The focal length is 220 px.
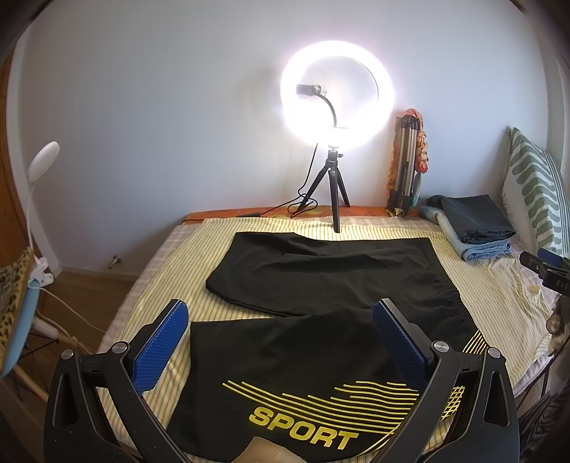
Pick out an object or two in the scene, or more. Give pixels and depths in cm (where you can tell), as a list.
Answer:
- clip lamp (44, 161)
- striped bed cover (171, 281): 39.2 cm

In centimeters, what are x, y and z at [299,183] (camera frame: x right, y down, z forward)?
(5.1, -15.9, 62.2)

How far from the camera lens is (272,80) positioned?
0.461m

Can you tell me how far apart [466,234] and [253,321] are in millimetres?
515

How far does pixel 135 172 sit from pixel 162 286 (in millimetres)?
468

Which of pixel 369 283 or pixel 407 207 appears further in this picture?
pixel 407 207

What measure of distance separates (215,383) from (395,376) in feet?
0.749

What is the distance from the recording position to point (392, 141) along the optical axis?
1.762ft

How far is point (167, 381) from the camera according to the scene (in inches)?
8.60

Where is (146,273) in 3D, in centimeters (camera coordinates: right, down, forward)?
(-30.5, 8.0, 41.9)

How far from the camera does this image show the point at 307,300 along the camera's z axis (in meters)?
0.337

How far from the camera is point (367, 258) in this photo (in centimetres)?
40.2

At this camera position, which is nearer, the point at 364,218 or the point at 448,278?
the point at 448,278

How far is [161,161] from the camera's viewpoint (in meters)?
0.585

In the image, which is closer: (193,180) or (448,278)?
(448,278)

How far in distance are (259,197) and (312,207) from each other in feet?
0.533

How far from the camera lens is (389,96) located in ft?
1.230

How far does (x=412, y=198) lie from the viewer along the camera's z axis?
1.803 ft
